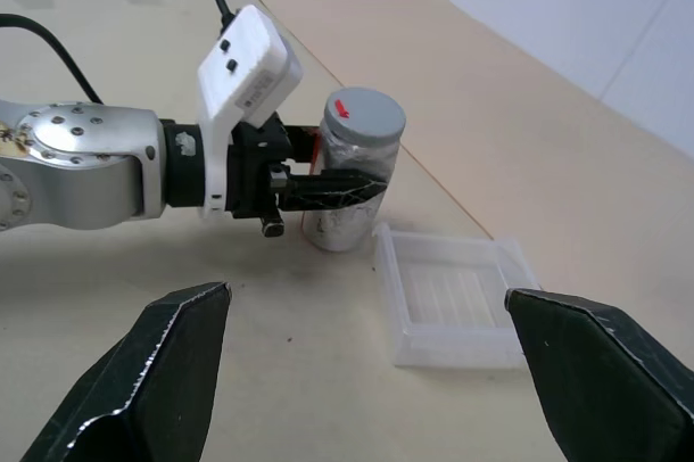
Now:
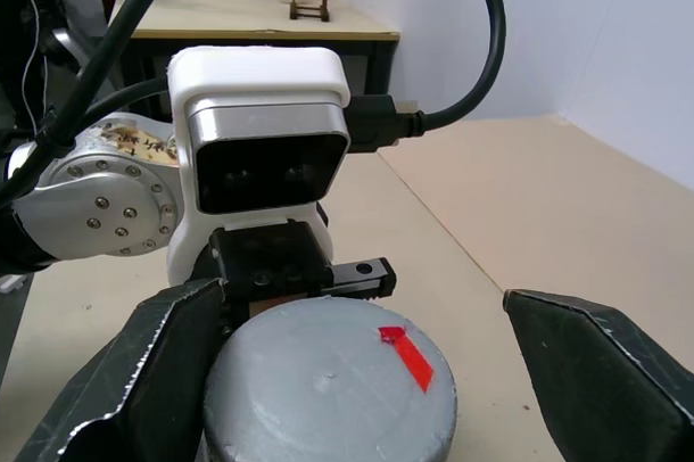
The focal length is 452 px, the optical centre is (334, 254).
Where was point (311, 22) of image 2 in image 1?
out of view
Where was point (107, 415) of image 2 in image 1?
on the gripper
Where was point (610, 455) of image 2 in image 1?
on the gripper
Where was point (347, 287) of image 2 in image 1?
moved
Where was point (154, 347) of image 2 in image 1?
on the gripper
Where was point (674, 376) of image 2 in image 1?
on the gripper
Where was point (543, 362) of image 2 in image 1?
on the gripper
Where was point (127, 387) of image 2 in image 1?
on the gripper
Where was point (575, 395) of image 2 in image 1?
on the gripper
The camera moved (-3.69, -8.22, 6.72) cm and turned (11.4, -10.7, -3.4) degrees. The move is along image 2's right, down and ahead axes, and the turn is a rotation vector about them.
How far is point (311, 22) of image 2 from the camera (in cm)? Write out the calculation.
Same point in image 1: out of view, so can't triangulate
Depth ≈ 115.1 cm
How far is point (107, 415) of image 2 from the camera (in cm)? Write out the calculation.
Same point in image 1: it moves with the camera, so can't triangulate
Depth ≈ 5.6 cm
